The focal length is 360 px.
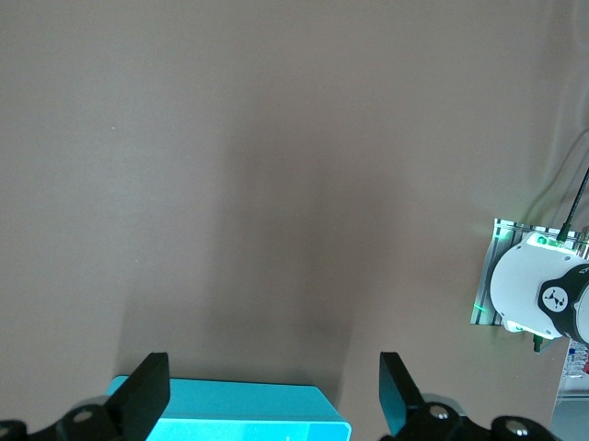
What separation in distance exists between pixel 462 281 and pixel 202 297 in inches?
17.25

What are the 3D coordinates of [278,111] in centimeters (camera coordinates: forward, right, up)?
(48.7, -2.6, 15.4)

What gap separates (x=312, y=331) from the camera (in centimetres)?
54.8

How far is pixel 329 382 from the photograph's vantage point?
1.870 ft

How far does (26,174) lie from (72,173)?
0.048 m

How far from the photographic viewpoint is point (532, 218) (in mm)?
645

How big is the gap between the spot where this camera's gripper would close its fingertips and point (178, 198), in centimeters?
34.7

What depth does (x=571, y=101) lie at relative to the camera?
24.88 inches

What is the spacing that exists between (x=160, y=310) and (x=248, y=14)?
407mm

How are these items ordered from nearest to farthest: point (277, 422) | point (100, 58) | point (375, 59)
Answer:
1. point (100, 58)
2. point (277, 422)
3. point (375, 59)

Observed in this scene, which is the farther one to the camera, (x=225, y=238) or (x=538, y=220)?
(x=538, y=220)

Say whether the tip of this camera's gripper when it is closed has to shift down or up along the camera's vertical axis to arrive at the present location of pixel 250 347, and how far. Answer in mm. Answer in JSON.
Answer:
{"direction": "down", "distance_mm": 119}

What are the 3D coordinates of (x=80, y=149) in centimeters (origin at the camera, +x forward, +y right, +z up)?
(42.5, -26.1, 9.1)

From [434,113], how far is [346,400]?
484 millimetres

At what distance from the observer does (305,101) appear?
19.49 inches

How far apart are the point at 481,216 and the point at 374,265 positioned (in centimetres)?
21.7

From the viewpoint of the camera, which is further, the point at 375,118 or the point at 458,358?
the point at 458,358

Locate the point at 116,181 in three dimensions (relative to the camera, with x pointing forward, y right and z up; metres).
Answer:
(0.441, -0.225, 0.054)

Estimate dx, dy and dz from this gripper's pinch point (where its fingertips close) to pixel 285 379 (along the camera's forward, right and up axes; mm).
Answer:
(383, -7, -178)

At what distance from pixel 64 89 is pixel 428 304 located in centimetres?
60.6

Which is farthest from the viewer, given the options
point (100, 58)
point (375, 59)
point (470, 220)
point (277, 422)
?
point (470, 220)

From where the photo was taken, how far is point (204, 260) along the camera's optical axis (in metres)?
0.486

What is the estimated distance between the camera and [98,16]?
0.412m

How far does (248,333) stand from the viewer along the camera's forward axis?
0.519 metres

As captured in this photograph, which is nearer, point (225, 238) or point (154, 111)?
point (154, 111)

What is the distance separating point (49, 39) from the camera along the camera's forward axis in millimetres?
402

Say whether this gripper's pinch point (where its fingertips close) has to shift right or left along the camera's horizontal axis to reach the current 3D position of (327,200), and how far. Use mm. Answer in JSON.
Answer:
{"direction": "right", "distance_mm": 54}
